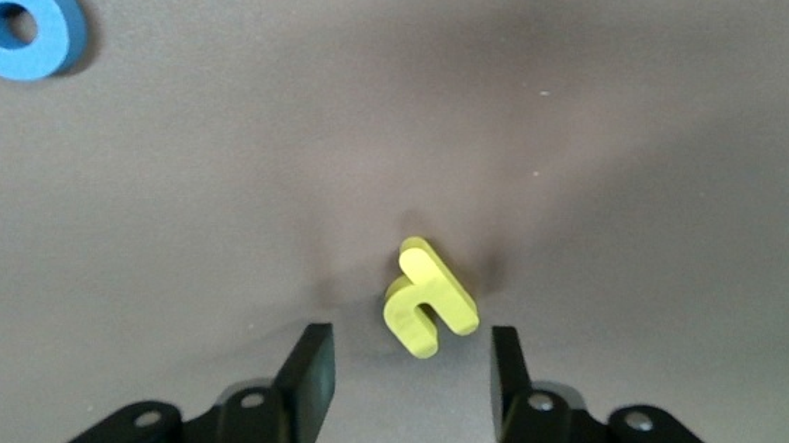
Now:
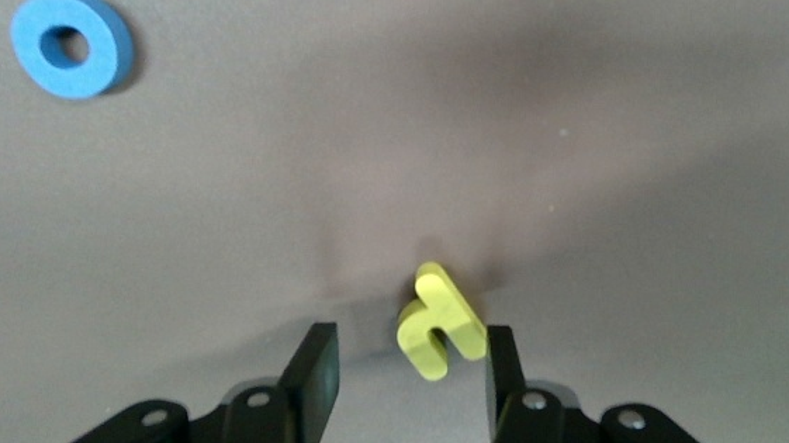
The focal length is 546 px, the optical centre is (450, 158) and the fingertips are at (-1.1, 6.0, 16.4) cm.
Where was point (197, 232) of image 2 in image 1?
[170, 218]
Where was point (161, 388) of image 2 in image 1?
[151, 388]
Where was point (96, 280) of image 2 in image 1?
[69, 274]
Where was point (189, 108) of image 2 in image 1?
[150, 87]
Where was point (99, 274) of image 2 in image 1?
[71, 268]
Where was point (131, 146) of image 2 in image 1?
[92, 130]
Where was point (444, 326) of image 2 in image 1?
[432, 301]
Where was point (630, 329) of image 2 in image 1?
[628, 308]
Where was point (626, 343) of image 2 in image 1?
[624, 323]
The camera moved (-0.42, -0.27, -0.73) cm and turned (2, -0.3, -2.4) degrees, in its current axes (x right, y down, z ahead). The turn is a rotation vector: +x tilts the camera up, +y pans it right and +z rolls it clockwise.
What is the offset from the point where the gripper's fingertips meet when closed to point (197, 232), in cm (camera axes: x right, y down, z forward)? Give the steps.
Match in image 1: (170, 218)
Lens distortion: small
Corrected for the turn = (170, 218) rotated by (-2, 0.3, 2.4) degrees = (170, 225)
Disparity in x = 170 - 197 = -27 px
Pixels from centre = 170 - 450 = -280 px
Depth = (focal length * move right - pixels from centre * move ahead) / disparity = (546 * (-0.42) - (-280) * (-0.73)) / (-27) = (-229.32 - 204.4) / (-27) = -433.72 / (-27) = 16.1 cm
Right of the camera = (x - centre x) * depth / focal length = (197 - 450) * 16.1 / 546 = -7.5 cm
Down from the camera = (y - centre y) * depth / focal length = (232 - 158) * 16.1 / 546 = 2.2 cm
From the fingertips = (right, down, depth) - fingertips = (-7.5, 2.2, 16.1) - (-1.1, 6.0, 16.4) = (-6.4, -3.8, -0.3) cm
Would closing now pinch that exact spot? no
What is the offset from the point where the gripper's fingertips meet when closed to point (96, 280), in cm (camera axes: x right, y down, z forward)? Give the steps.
Match in image 1: (69, 274)
Lens distortion: small
Corrected for the turn = (69, 274) rotated by (-2, 0.3, 2.4) degrees = (65, 277)
Disparity in x = 65 - 96 = -31 px
Pixels from centre = 65 - 450 = -385 px
Depth = (focal length * move right - pixels from centre * move ahead) / disparity = (546 * (-0.42) - (-385) * (-0.73)) / (-31) = (-229.32 - 281.05) / (-31) = -510.37 / (-31) = 16.5 cm
Right of the camera = (x - centre x) * depth / focal length = (96 - 450) * 16.5 / 546 = -10.7 cm
Down from the camera = (y - centre y) * depth / focal length = (280 - 158) * 16.5 / 546 = 3.7 cm
From the fingertips = (right, down, depth) - fingertips = (-10.7, 3.7, 16.5) - (-1.1, 6.0, 16.4) = (-9.6, -2.3, 0.1) cm
Would closing now pinch that exact spot? no
